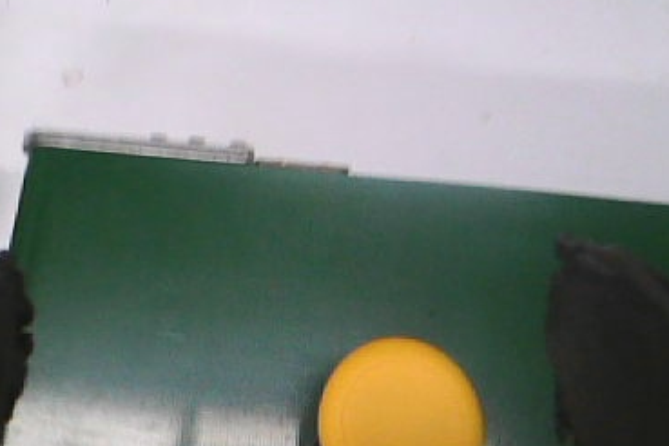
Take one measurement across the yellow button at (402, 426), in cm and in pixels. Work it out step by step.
True size ≈ 3.7 cm
Opposite edges: (319, 426), (484, 426)
Size in the image = 484 - 319 = 165 px
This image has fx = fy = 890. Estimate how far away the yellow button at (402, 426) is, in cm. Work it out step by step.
Depth = focal length × true size / size in the image = 890 × 3.7 / 165 = 20.0 cm
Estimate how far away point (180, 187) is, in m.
0.296
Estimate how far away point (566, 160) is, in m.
0.371
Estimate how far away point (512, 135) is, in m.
0.375
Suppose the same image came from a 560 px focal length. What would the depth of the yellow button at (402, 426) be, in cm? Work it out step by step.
Depth = focal length × true size / size in the image = 560 × 3.7 / 165 = 12.6 cm
